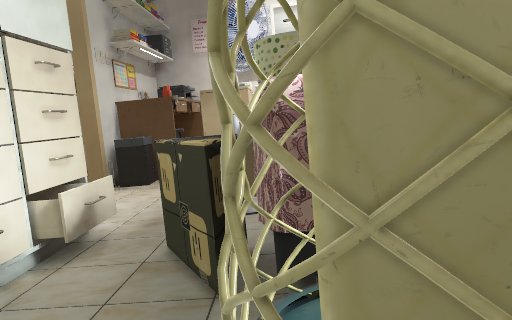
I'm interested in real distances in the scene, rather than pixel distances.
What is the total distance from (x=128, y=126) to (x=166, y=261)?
247.7 cm

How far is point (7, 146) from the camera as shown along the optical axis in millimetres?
1443

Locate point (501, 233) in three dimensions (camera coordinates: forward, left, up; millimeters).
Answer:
(205, -125, -37)

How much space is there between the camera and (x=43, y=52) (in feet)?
5.630

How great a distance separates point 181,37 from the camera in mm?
4983

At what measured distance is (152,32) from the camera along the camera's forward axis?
4.998 m

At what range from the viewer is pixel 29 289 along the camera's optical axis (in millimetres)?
1375

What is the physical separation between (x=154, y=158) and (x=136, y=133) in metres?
0.284

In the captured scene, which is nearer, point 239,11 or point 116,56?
point 239,11

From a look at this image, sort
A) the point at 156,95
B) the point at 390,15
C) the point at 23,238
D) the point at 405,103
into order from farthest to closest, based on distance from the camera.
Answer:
1. the point at 156,95
2. the point at 23,238
3. the point at 405,103
4. the point at 390,15

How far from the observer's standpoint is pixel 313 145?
24.7 centimetres

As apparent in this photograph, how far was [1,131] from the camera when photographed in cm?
141.8

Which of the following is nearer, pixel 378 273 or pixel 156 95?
pixel 378 273

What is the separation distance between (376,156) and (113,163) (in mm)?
3548

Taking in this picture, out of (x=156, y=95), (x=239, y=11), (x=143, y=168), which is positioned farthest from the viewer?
(x=156, y=95)

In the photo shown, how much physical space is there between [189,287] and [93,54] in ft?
8.953

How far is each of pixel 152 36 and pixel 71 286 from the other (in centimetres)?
375.9

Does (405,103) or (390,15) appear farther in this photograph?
(405,103)

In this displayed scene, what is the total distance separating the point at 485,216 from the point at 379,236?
0.071 metres

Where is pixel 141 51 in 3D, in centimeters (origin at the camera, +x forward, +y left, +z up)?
(416.9, 118.1, 112.0)

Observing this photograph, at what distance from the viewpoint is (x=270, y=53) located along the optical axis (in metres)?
1.004

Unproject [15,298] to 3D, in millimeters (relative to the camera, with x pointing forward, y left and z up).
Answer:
(1308, 779, -448)

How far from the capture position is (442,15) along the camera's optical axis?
0.197 metres
